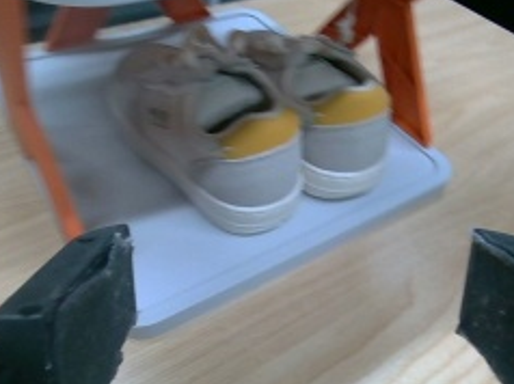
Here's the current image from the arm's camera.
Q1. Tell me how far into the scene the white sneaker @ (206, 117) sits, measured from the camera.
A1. Close to 238 millimeters.

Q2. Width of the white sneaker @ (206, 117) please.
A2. It measures about 77 millimeters.

